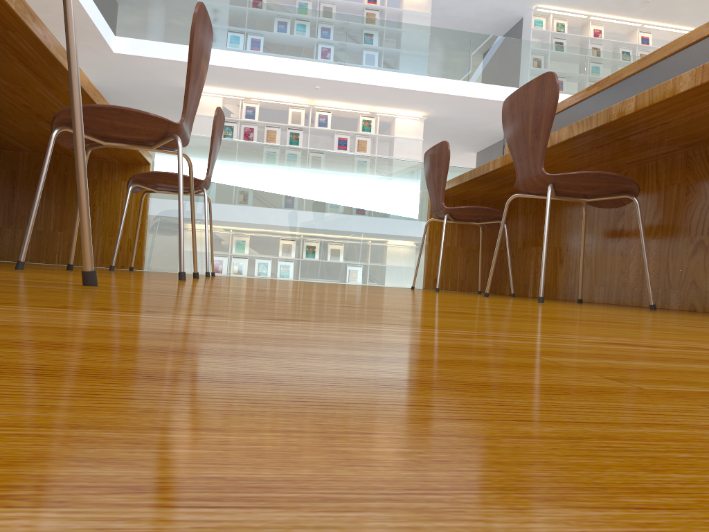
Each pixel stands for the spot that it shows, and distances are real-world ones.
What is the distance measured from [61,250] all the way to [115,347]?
3.24 m

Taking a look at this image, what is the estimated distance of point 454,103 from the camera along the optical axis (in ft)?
30.1

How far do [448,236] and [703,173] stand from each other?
1.72m

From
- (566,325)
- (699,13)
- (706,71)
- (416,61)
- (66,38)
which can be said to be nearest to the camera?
(566,325)

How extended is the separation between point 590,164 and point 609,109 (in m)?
0.64

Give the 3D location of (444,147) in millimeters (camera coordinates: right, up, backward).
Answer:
(408, 533, -2772)

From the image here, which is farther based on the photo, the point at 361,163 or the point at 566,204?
the point at 361,163

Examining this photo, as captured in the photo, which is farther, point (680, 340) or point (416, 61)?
point (416, 61)

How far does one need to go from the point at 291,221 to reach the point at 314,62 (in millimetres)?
5518

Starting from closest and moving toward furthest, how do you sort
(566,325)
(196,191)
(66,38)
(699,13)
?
(566,325) < (66,38) < (196,191) < (699,13)

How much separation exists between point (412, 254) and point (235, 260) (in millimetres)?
1051

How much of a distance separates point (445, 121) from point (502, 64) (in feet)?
4.85

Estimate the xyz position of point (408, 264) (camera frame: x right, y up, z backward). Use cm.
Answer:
(33, 1, -369)

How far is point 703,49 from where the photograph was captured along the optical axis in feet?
7.18

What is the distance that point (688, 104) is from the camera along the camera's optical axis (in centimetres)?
164

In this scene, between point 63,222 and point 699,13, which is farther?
point 699,13

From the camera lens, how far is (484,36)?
8.97 metres

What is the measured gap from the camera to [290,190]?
352cm

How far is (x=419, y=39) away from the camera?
28.9 feet

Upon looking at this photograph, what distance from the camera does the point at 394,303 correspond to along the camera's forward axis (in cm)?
86

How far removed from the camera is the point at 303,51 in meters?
8.50

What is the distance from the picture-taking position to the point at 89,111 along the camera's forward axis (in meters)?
1.45

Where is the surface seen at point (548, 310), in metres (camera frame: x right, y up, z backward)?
(0.32, -0.07, -1.03)
